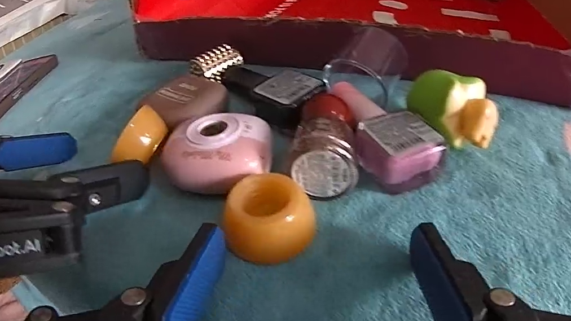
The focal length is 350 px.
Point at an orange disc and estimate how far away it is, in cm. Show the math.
Location: (269, 215)
Endpoints: (223, 218), (315, 218)
Apparent size = 315 - 223 = 92 px
Actual size ≈ 3.4 cm
Depth = focal length · actual size / apparent size = 350 · 3.4 / 92 = 12.9 cm
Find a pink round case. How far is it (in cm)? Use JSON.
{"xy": [210, 152], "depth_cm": 14.2}
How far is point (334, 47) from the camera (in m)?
0.219
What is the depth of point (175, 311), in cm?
7.1
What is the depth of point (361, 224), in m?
0.136
